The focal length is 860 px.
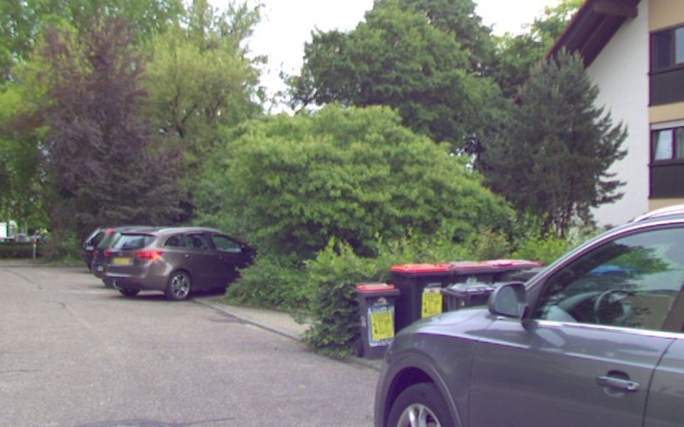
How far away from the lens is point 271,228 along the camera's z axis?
1866 cm

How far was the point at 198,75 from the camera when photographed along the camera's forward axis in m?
34.3

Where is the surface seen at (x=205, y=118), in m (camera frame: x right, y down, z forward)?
(-6.42, -4.34, 39.88)

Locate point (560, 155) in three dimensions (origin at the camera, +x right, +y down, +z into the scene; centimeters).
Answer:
(550, -141, 2187)

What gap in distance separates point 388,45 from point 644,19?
13.5 metres

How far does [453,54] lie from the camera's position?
1520 inches

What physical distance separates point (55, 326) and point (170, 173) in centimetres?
1829

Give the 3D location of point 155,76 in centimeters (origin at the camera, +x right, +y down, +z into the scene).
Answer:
(-740, -526, 3351)

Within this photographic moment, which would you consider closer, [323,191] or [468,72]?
[323,191]

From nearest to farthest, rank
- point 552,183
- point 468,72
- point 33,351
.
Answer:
1. point 33,351
2. point 552,183
3. point 468,72

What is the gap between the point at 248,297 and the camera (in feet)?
57.0

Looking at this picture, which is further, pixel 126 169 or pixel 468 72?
pixel 468 72

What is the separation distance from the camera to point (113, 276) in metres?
17.6

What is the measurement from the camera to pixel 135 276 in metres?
17.4

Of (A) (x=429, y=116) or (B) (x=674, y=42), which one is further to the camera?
(A) (x=429, y=116)

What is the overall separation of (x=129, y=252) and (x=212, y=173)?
43.5 feet

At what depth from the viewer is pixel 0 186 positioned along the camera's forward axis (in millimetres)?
57204

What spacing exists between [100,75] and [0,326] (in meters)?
19.2

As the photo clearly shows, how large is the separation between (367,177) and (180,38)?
87.6ft

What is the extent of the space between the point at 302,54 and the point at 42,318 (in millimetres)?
23657

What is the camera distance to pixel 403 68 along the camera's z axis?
3529cm

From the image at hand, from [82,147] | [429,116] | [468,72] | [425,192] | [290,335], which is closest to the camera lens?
[290,335]

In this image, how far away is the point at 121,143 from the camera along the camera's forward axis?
30.5 metres
